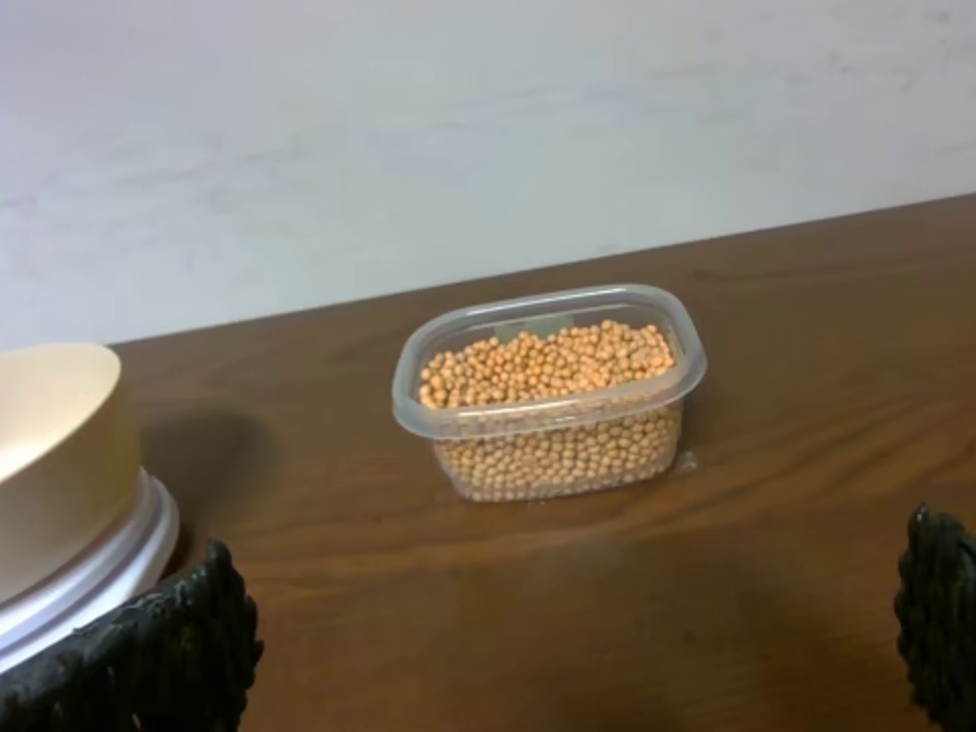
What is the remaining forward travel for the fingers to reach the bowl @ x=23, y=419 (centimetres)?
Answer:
25.0 cm.
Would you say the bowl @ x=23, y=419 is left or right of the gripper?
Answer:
Left.
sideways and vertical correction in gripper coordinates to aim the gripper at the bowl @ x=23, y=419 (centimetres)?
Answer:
Left 30.5 cm, then down 11.3 cm.
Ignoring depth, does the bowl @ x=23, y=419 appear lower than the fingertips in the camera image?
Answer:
No.
